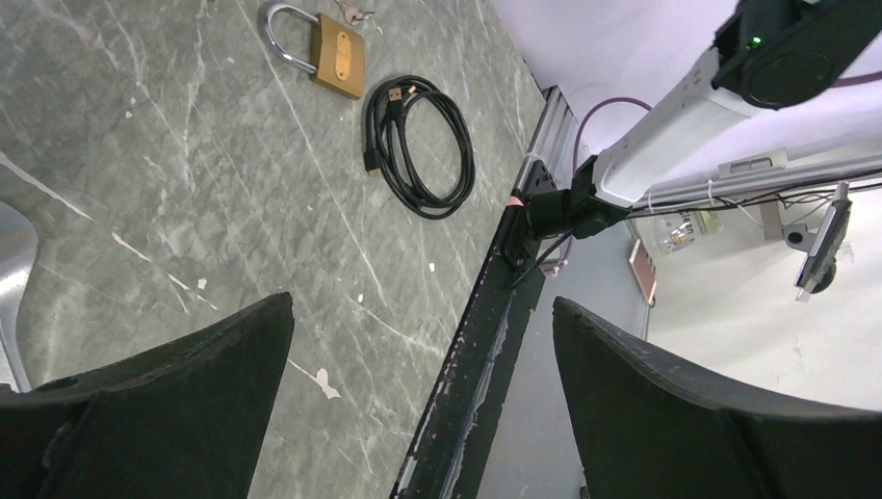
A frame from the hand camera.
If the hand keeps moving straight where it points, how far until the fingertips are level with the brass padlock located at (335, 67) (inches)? about 12.2in
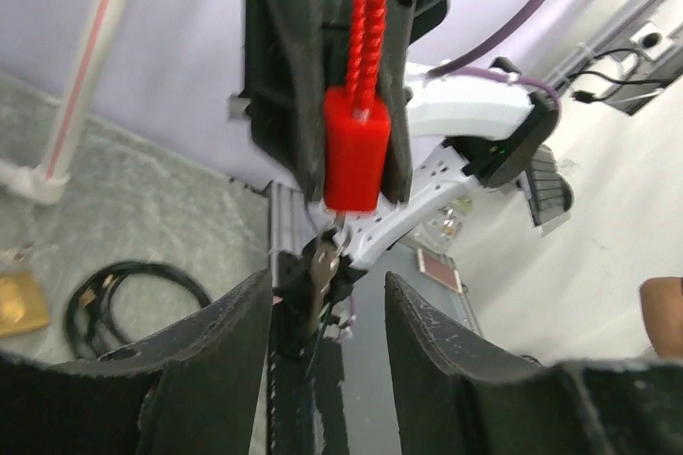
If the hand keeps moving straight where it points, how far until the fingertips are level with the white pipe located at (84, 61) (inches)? about 10.9in
